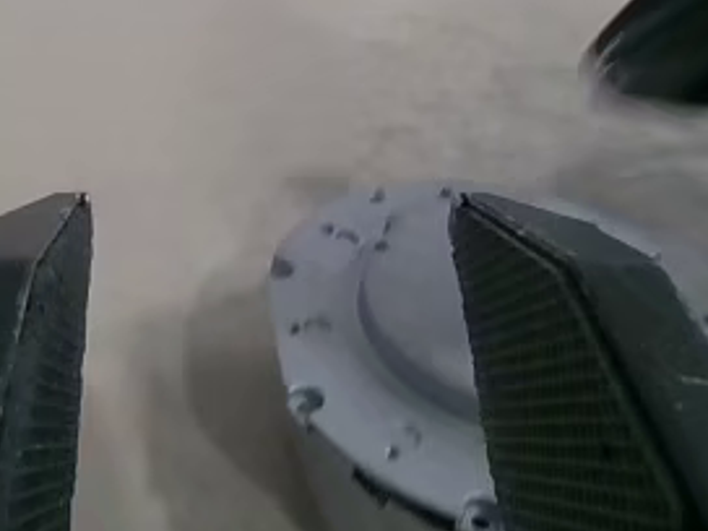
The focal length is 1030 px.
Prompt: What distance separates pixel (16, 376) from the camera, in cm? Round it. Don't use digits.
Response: seven centimetres

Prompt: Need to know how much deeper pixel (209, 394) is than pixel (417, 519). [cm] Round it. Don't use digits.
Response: five centimetres

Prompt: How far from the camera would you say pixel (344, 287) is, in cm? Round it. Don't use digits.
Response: twenty centimetres

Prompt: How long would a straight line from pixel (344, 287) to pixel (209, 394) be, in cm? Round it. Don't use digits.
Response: four centimetres

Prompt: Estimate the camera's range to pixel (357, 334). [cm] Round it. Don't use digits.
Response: nineteen centimetres

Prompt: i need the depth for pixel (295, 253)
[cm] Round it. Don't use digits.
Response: twenty-one centimetres

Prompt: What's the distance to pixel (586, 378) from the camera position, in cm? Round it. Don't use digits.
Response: eight centimetres

